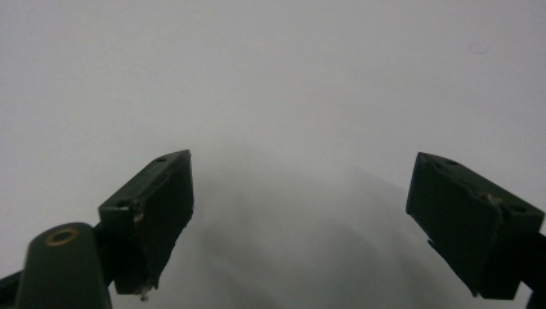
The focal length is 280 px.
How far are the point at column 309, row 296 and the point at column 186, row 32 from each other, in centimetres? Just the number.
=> 18.3
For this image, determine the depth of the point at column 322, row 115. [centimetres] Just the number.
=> 16.7
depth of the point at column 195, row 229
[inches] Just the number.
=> 5.1
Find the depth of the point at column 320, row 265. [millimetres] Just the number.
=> 124
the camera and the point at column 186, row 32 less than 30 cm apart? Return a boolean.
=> true
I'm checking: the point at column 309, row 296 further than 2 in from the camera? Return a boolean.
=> true
